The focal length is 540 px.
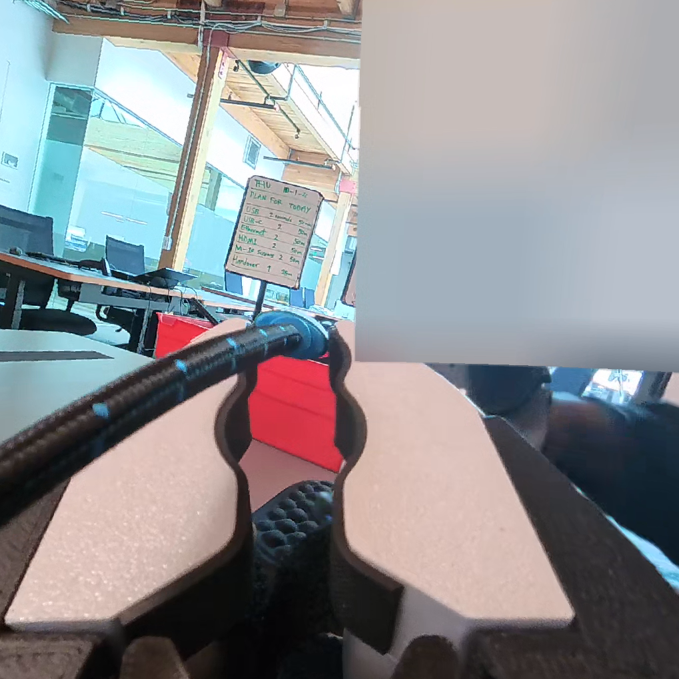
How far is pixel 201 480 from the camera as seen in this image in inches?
3.10

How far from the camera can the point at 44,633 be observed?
0.057 metres

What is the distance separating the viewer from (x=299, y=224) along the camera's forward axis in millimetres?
1749

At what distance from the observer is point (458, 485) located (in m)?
0.081

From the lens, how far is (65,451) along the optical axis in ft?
0.197

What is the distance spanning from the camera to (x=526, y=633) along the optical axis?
62 mm

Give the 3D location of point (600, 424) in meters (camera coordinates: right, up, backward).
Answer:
(0.172, -0.060, -0.374)

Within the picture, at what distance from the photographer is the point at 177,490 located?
7.7 cm

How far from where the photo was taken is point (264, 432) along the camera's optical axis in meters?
0.566

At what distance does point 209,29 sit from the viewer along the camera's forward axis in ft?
16.154
